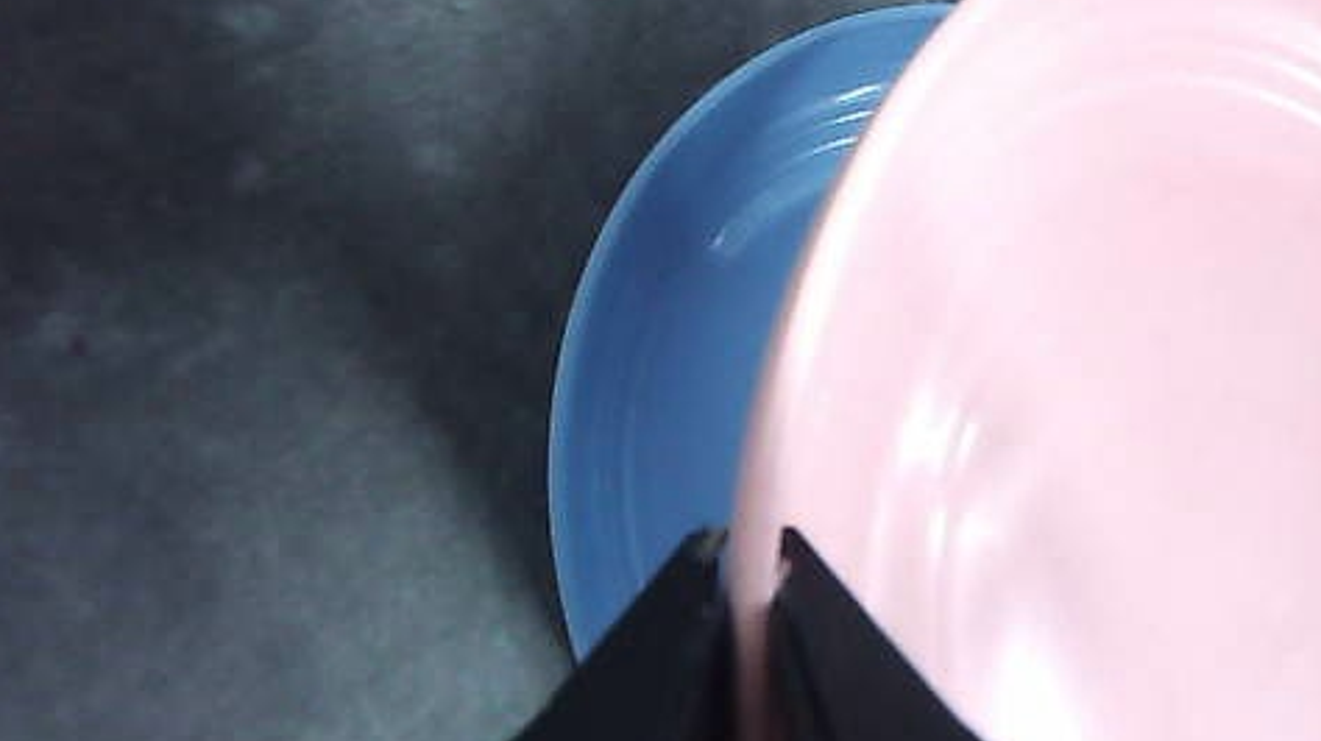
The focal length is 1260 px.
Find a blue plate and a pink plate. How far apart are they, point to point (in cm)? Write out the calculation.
Blue plate: pixel (703, 238), depth ≈ 24.6 cm
Pink plate: pixel (1185, 399), depth ≈ 19.5 cm
Difference across the image ≈ 8.0 cm
Depth difference = 24.6 - 19.5 = 5.1 cm
Straight-line distance = √(difference across the image² + depth difference²) = √(8.0² + 5.1²) = 9.5 cm
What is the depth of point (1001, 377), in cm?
18.1
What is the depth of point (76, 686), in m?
0.21
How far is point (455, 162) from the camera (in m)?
0.26
